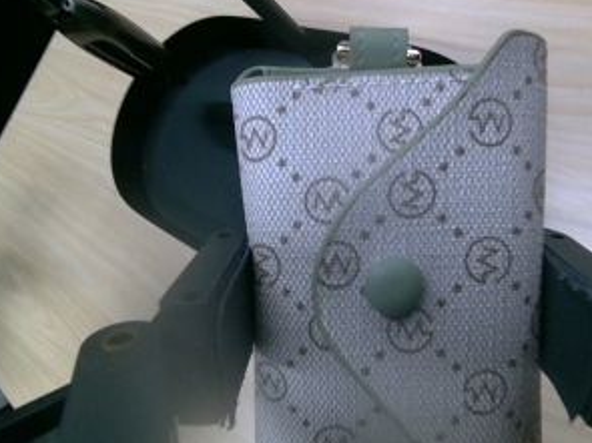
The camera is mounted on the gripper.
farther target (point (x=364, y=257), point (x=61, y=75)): Point (x=61, y=75).
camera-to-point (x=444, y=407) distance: 76 mm.
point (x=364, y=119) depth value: 75 mm.
